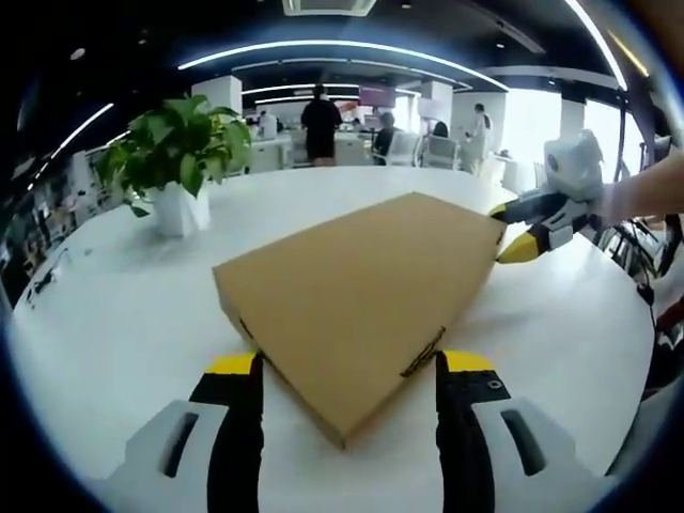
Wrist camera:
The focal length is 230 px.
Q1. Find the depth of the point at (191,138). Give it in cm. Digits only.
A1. 30

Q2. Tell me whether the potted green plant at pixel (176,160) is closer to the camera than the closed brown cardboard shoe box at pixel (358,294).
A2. No.

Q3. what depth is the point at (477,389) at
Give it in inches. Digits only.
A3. 3

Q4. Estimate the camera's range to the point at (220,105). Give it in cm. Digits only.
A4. 357

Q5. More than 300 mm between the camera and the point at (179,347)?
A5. No.

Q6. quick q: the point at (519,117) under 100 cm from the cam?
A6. No.

